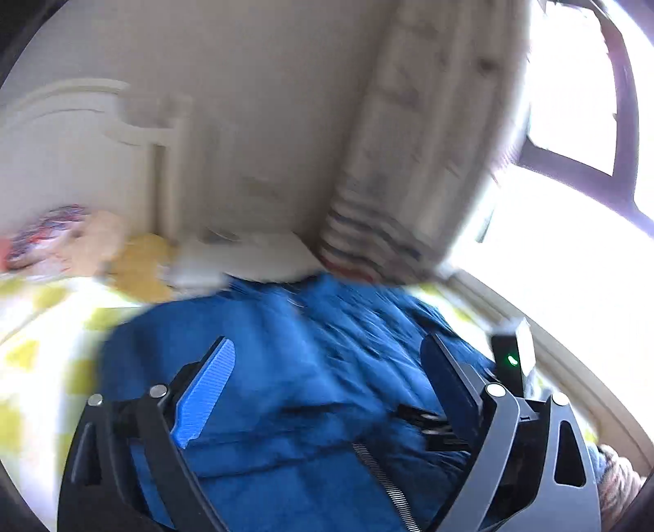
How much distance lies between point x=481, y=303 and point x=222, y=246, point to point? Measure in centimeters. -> About 83.8 centimeters.
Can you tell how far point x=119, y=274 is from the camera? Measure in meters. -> About 0.570 meters.
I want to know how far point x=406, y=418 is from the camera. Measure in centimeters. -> About 21.8 centimeters.
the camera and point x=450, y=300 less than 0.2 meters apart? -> Nope.
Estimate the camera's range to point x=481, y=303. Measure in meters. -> About 0.556 meters.
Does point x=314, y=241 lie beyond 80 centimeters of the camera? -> Yep.
